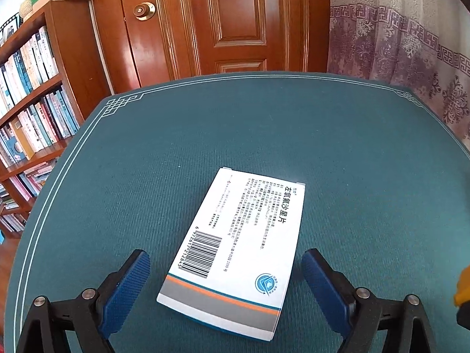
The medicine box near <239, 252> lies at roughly 0.105 metres from the camera.
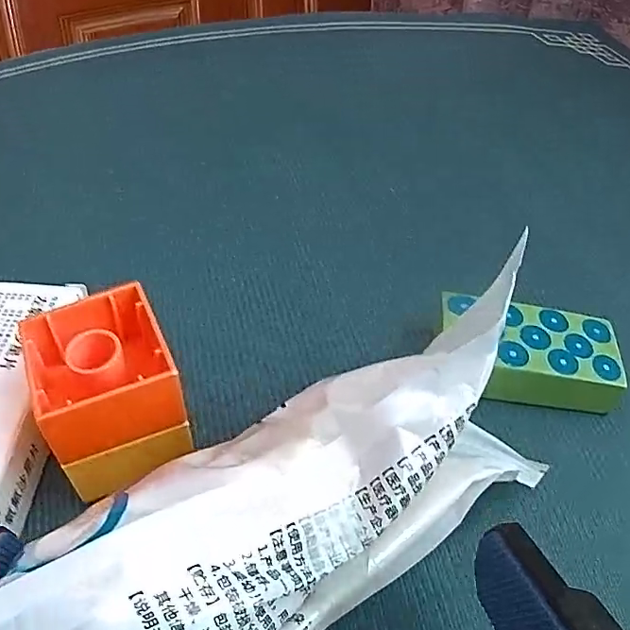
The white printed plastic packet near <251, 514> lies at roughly 0.093 metres from the camera.
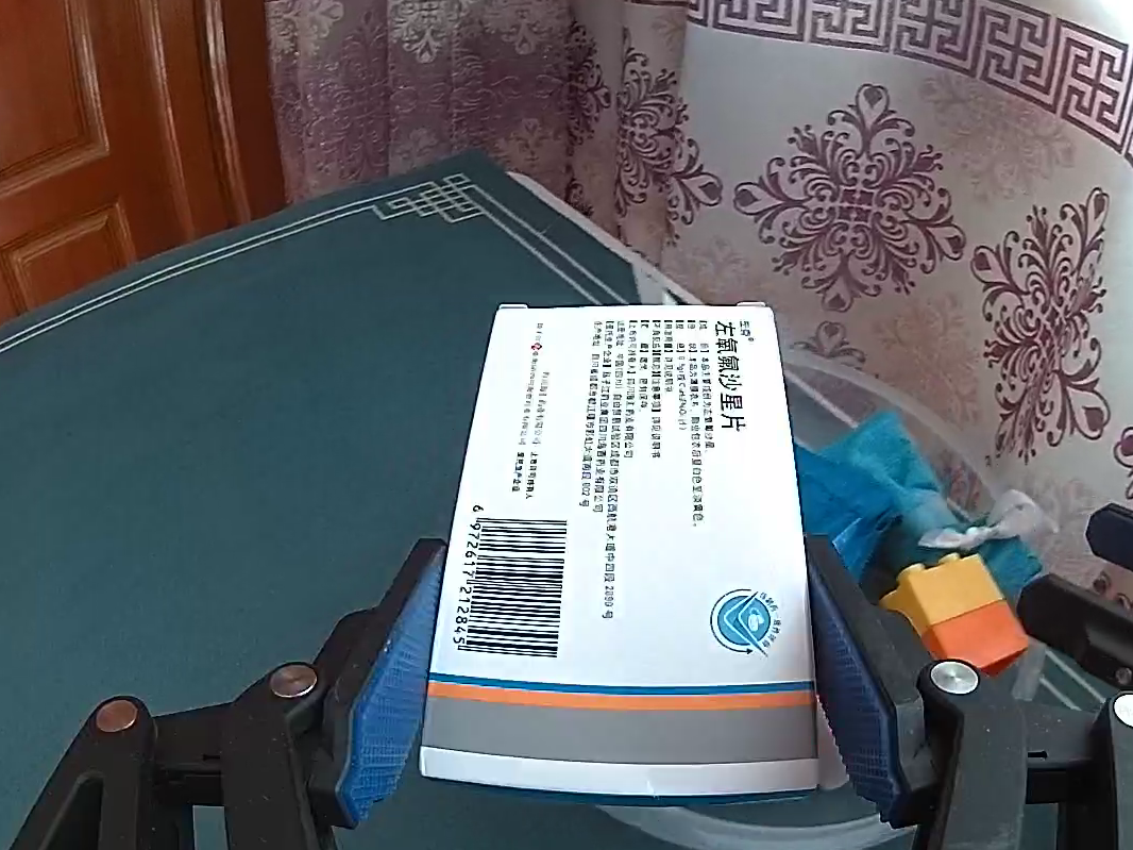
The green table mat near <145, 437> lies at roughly 0.269 metres from the camera.
